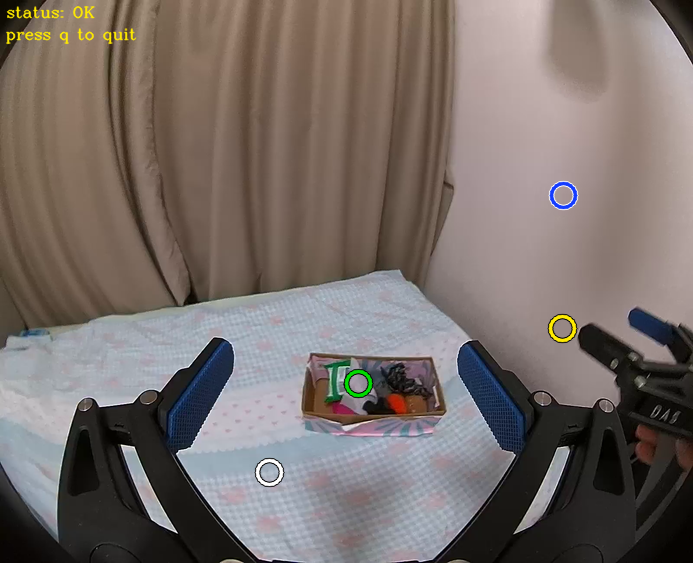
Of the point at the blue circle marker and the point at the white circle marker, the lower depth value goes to the point at the white circle marker.
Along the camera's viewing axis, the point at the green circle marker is 0.60 meters out.
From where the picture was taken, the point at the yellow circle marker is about 0.62 meters away.
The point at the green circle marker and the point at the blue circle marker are 0.79 meters apart.
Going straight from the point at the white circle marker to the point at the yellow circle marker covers 0.91 meters.
